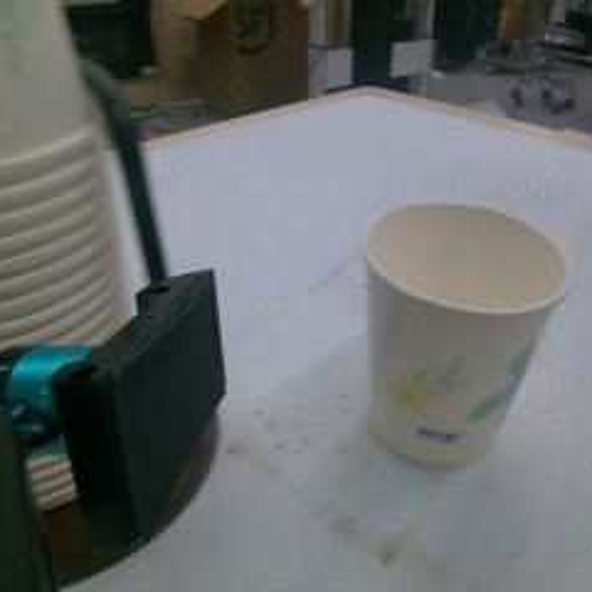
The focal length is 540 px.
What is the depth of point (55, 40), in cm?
12.1
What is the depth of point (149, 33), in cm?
255.2
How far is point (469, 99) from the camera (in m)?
3.199
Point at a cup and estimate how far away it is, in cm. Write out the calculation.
Position in the image: (467, 267)
Edge pixels: (380, 441), (490, 209)
Apparent span = √((490 − 380)² + (441 − 209)²) = 257 px
True span ≈ 10.0 cm
Depth = focal length × true span ÷ apparent span = 540 × 10.0 ÷ 257 = 21.0 cm
